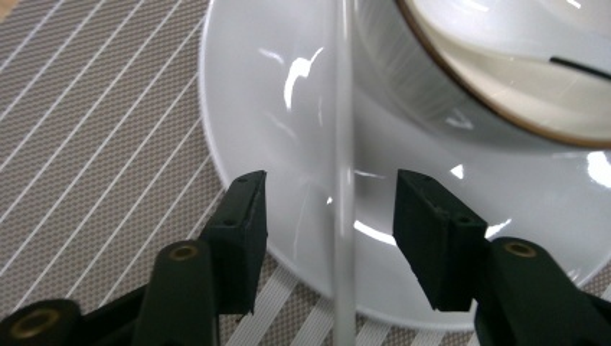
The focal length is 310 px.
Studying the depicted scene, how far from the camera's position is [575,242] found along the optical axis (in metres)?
0.133

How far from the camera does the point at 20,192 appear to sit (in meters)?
0.124

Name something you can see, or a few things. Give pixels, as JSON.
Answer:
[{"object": "chopstick", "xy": [343, 144]}]

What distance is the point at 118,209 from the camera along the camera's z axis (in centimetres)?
12.8

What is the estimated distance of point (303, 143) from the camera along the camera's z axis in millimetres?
104

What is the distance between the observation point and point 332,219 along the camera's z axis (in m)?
0.100

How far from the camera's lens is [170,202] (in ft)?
0.427

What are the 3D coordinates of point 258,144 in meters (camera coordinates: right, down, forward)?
(-0.018, -0.011, 0.120)

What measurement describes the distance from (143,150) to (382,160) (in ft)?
0.319

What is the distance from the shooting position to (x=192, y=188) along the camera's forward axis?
0.132 m

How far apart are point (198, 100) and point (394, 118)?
0.272 feet

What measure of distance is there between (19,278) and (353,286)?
0.423ft

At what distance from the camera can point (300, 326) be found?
131 millimetres

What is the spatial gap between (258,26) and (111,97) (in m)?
0.069

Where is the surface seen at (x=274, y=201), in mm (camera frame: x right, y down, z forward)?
(-9, 9, 96)
